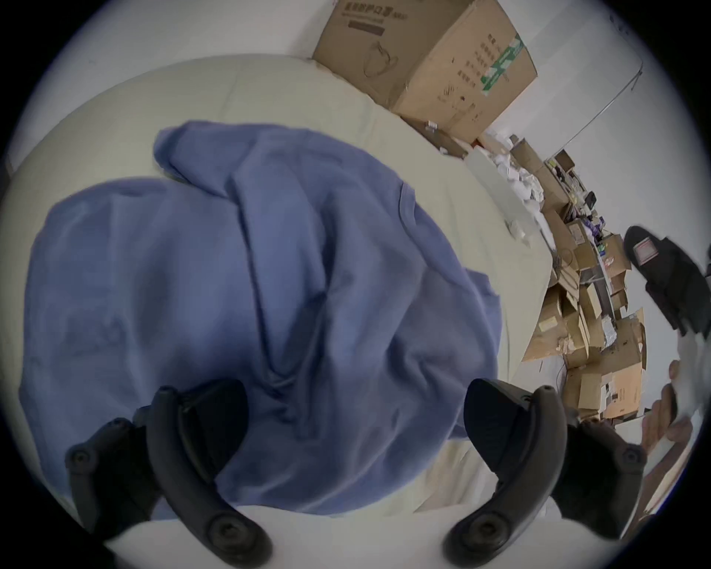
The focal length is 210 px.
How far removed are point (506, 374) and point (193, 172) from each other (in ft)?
1.335

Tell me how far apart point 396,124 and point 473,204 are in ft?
0.835

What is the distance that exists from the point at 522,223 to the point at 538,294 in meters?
0.190

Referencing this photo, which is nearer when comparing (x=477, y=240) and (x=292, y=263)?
(x=292, y=263)

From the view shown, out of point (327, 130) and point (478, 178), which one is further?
point (478, 178)

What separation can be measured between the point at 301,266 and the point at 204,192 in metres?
0.109

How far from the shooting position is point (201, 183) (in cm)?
13.0

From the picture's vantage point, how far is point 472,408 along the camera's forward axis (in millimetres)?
89

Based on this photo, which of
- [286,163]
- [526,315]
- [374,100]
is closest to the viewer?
[286,163]

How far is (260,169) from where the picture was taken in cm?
14.8

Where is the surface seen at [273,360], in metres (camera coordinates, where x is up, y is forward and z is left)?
(-0.046, 0.116, 0.050)

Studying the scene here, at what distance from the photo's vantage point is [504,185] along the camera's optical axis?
1.393ft

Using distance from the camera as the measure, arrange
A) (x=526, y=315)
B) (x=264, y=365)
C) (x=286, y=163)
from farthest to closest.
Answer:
(x=526, y=315)
(x=286, y=163)
(x=264, y=365)

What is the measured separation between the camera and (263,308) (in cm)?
11.8

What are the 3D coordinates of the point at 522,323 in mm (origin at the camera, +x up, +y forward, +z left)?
(-64, 280, -280)

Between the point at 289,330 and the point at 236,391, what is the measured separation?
0.163 ft

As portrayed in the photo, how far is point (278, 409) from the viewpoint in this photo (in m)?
0.106

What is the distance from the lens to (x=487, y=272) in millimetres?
279

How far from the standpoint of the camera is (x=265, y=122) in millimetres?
214

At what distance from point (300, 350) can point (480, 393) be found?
0.104m

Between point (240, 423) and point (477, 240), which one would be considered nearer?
point (240, 423)

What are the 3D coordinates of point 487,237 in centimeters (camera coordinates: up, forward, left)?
(8.7, 32.8, -23.7)

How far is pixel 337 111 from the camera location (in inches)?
11.88
